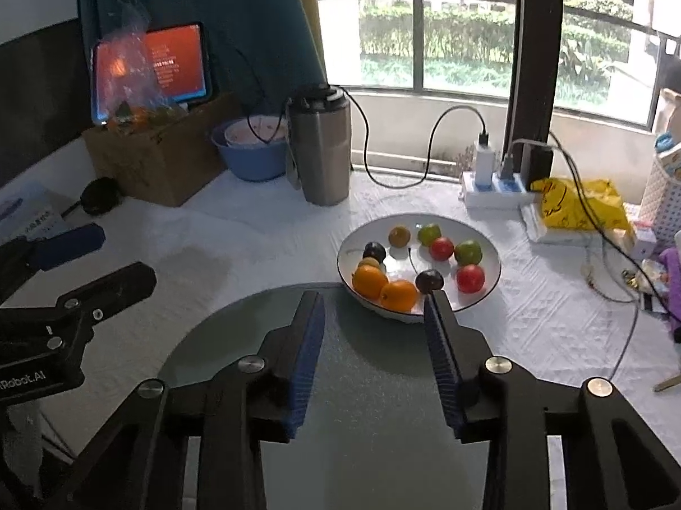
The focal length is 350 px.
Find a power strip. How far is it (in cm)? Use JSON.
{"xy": [498, 185], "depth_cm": 51.0}
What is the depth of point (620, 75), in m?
1.601
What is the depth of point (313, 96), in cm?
45.5
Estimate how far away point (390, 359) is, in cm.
29.2
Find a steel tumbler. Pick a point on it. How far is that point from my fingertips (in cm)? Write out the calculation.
Where the fingertips would meet: pixel (375, 303), depth ≈ 12.9 cm
Steel tumbler: pixel (318, 148), depth ≈ 47.0 cm
Forward = object depth - fingertip depth = 47.0 - 12.9 = 34.1 cm
Right of the fingertips ≈ -7.6 cm
Down from the fingertips ≈ -12.0 cm
Straight-line distance = √(forward² + right² + down²) = √(34.1² + (-7.6)² + (-12.0)²) = 36.9 cm
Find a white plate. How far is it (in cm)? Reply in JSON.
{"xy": [478, 239], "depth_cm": 40.0}
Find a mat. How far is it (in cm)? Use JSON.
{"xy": [367, 430], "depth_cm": 23.1}
